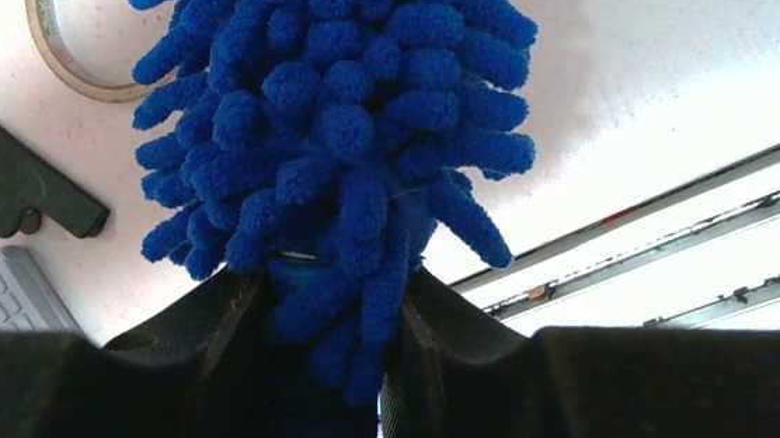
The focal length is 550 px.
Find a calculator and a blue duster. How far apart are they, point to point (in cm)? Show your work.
Calculator: at (4, 295), depth ≈ 29.1 cm
Blue duster: at (345, 47), depth ≈ 10.1 cm
Offset in the image plane ≈ 19.8 cm
Depth offset = 29.1 − 10.1 = 19.0 cm
Distance = √(offset in the image plane² + depth offset²) = √(19.8² + 19.0²) = 27.4 cm
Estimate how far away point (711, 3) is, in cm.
19.4
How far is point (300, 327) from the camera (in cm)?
10.3
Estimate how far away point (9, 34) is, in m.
0.28
